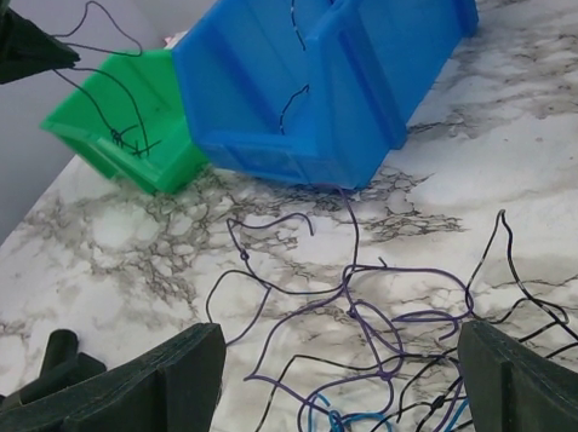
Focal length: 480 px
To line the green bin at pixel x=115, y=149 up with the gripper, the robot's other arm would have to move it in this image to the right.
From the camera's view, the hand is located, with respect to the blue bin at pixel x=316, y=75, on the right.
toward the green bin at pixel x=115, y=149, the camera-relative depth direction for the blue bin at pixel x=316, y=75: farther
